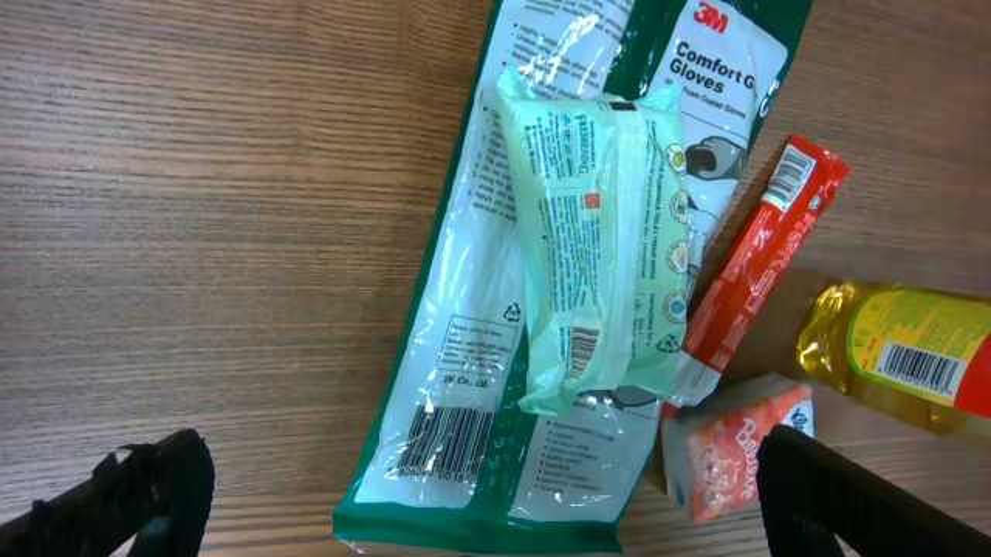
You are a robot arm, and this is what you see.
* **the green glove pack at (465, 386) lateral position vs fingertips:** 13 mm to the left
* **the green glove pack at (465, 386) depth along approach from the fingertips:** 94 mm
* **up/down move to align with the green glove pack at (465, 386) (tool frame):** 57 mm down
